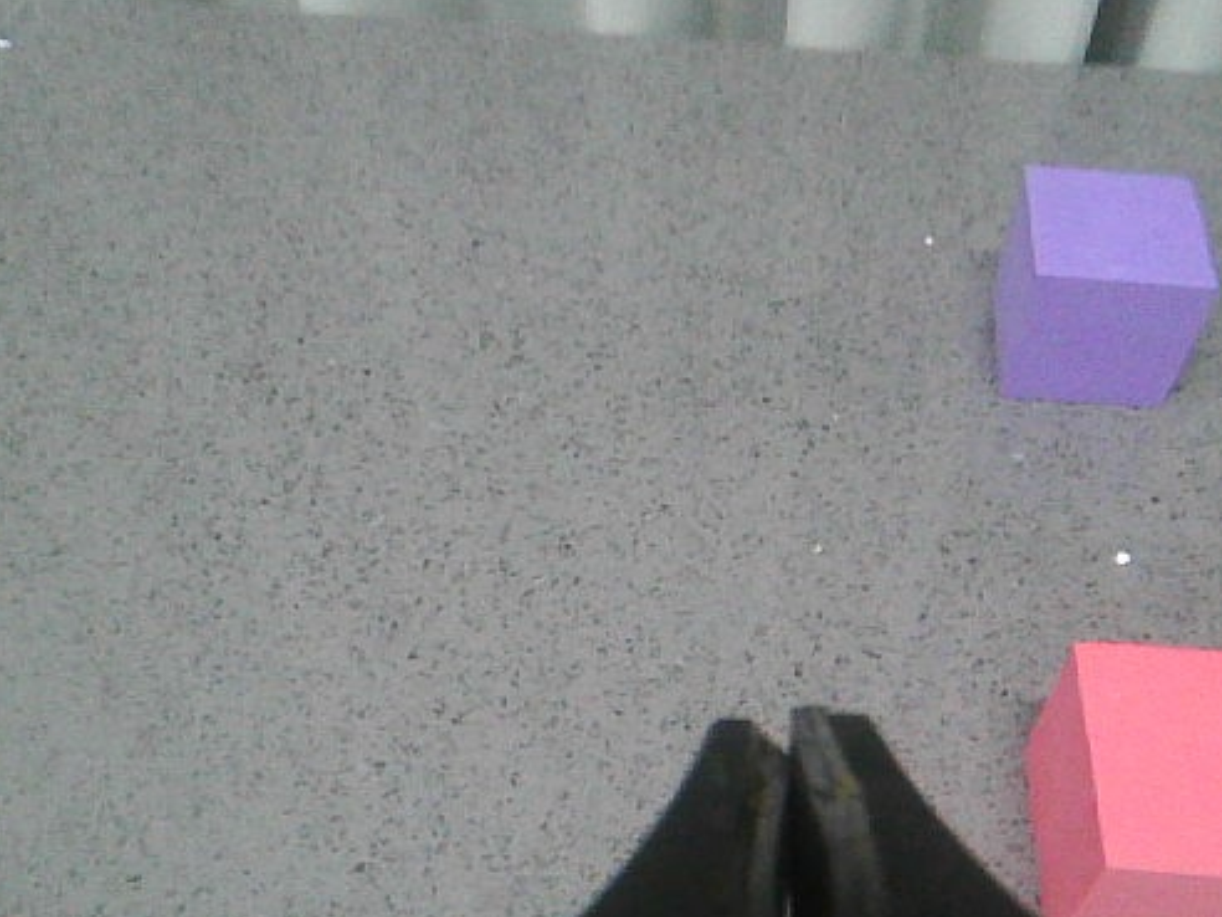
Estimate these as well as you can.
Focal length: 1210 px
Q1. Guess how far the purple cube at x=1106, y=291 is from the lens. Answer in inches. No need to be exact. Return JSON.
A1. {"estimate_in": 16}

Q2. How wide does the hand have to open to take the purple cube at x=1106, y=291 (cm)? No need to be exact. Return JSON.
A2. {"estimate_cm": 8}

